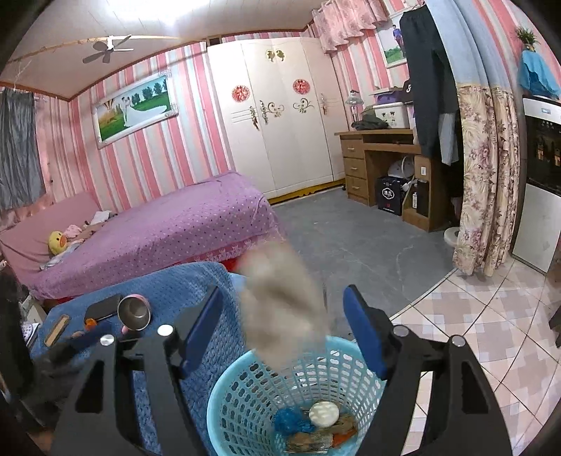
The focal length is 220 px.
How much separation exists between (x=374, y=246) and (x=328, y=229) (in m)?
0.457

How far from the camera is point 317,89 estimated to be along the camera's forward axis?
7.404 feet

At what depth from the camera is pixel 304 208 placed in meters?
2.282

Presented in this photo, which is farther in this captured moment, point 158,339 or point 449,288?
point 449,288

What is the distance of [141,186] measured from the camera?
252.6 cm

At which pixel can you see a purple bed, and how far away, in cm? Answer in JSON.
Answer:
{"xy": [158, 235], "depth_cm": 102.9}

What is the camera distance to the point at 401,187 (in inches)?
61.19

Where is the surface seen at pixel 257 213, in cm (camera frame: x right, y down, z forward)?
(-12.2, -8.7, 111.5)

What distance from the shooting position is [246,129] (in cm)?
220.0

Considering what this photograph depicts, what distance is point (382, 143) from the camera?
156.7 cm

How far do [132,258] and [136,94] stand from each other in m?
2.566

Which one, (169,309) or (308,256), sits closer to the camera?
(169,309)

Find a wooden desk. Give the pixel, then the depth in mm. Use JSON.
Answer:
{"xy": [379, 154], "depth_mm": 1743}

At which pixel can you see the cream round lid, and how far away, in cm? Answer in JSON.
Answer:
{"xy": [323, 414], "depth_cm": 30.0}

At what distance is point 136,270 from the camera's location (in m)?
1.005

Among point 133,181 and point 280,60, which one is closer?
point 280,60

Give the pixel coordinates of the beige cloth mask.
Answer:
(281,309)

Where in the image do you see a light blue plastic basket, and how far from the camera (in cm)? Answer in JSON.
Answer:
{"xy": [242, 393], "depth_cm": 26.7}

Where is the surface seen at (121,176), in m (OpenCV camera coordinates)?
(-2.247, -0.765, 2.374)

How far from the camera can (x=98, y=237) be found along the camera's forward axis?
1.369 metres

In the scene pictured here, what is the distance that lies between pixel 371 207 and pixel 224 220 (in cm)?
143.0

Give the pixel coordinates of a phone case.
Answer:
[56, 329]

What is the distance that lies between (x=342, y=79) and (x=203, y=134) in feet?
6.539
